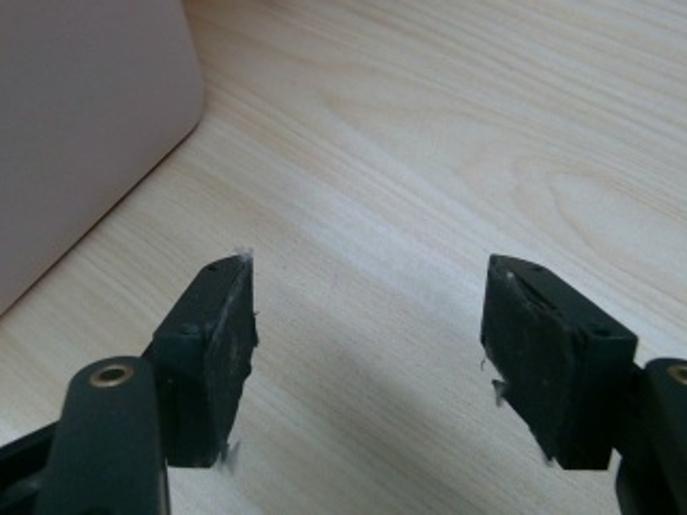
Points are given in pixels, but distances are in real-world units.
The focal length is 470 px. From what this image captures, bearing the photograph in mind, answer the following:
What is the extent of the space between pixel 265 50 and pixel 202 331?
0.159 m

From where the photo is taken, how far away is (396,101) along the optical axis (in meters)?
0.183

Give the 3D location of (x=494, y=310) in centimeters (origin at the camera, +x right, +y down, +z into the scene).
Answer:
(3.1, 1.1, 9.6)

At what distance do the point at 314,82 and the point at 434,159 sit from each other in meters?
0.059

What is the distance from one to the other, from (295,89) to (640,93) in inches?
5.38

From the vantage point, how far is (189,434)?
2.82 inches

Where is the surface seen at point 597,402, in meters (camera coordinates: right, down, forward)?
(0.038, 0.022, 0.071)

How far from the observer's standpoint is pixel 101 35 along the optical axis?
12.0cm

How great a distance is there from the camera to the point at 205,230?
0.157 metres

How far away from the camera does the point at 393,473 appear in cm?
12.6

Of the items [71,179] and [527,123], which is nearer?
[71,179]

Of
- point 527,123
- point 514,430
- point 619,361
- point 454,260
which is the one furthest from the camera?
point 527,123

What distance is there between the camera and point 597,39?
200 mm

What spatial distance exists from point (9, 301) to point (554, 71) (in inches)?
8.47

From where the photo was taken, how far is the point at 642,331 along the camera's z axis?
14.4 centimetres

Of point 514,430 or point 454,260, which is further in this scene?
point 454,260

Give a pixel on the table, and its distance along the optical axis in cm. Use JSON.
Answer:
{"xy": [518, 129], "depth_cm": 17.8}

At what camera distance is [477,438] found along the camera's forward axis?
130 mm
